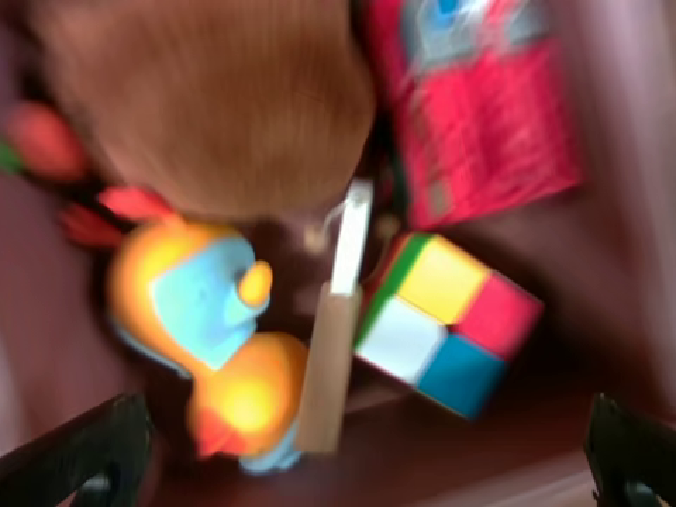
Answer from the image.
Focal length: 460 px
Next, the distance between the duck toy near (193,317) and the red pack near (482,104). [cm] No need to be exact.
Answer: My estimate is 11 cm.
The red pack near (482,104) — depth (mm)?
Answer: Around 138 mm.
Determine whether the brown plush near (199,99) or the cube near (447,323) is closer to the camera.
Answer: The nearer one is the brown plush.
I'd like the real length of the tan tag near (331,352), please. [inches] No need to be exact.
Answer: I'd put the tan tag near (331,352) at 4 in.
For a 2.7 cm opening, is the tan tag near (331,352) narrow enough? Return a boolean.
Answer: true
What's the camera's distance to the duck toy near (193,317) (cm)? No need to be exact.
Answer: 15 cm.
